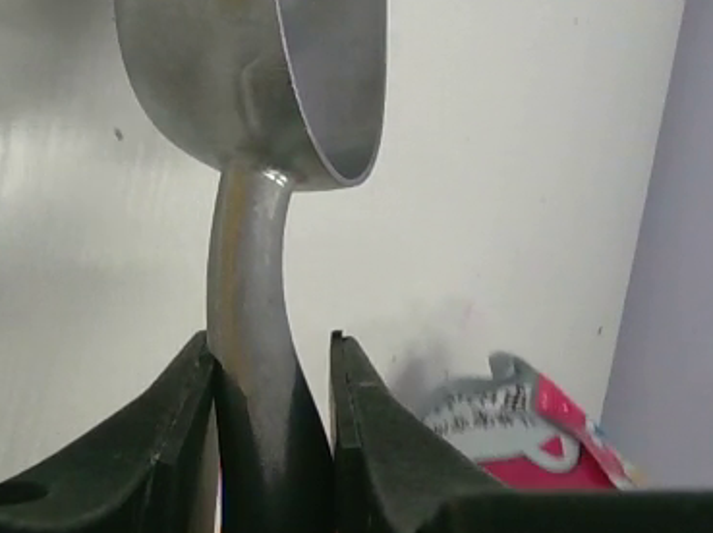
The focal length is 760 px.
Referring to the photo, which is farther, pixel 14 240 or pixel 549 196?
pixel 549 196

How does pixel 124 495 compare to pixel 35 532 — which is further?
pixel 124 495

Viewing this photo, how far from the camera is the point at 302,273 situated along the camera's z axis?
0.272 metres

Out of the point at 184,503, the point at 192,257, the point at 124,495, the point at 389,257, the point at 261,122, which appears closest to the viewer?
the point at 124,495

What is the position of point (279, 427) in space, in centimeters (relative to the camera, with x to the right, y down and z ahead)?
(-1.2, 2.5, 11.7)

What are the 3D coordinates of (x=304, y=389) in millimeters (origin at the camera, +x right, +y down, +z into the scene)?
(-9, 20, 124)

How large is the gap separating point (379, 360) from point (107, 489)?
0.263 meters

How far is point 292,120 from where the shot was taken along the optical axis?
124 mm

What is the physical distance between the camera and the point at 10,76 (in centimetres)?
16.2

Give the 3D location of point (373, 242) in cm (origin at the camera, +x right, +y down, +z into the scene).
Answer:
(0.7, -1.0, 31.2)

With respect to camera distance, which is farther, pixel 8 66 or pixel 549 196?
pixel 549 196

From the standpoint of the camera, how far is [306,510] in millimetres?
114

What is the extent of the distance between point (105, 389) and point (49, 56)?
89mm

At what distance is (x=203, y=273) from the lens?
0.227 metres

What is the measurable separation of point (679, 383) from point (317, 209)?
619 mm

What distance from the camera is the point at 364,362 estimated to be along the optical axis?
0.132m

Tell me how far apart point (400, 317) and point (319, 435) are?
0.226 meters

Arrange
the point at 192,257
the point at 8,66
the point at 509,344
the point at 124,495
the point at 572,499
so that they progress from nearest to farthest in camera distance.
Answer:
the point at 572,499 → the point at 124,495 → the point at 8,66 → the point at 192,257 → the point at 509,344

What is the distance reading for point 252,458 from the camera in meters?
0.115

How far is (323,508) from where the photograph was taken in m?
0.117

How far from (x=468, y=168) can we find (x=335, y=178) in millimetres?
247

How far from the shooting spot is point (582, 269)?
0.589 metres
